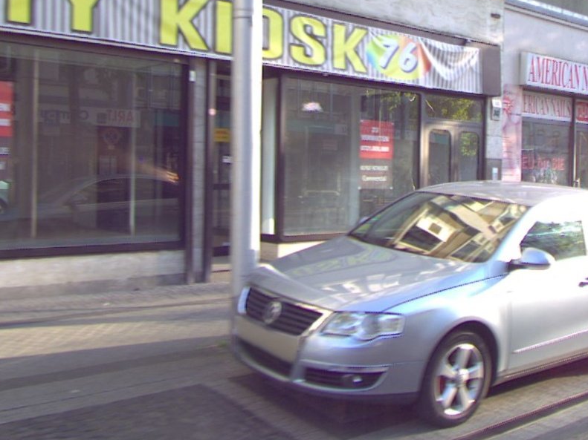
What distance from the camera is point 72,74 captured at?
13.7m

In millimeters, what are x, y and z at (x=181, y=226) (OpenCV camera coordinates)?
(-1337, 70, 8793)

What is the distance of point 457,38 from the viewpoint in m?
11.7

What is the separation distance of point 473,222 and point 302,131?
7.11 meters

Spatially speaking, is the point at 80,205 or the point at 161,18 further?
the point at 80,205

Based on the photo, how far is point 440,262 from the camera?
4899 millimetres

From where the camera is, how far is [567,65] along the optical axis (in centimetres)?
1414

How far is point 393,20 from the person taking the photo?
1068cm

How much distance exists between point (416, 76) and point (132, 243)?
16.8 feet

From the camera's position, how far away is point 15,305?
24.2ft

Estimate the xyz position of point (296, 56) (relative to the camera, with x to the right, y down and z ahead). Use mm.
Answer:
(44, -2086, 9665)

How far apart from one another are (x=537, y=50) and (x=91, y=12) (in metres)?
8.74

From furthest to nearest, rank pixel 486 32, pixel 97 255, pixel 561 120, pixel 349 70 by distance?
pixel 561 120
pixel 486 32
pixel 349 70
pixel 97 255

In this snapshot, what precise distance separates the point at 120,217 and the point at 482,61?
7.63 metres

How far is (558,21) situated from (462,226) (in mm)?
9771

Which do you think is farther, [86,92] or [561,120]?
[561,120]

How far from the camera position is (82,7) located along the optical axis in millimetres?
7817

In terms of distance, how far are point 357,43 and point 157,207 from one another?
11.7 feet

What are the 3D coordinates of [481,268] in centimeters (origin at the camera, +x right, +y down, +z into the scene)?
(124, 31, 487)

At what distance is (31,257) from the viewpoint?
776 centimetres

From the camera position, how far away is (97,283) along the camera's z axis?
824 centimetres

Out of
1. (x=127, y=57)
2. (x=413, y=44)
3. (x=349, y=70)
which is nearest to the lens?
(x=127, y=57)

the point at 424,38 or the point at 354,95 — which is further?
the point at 354,95
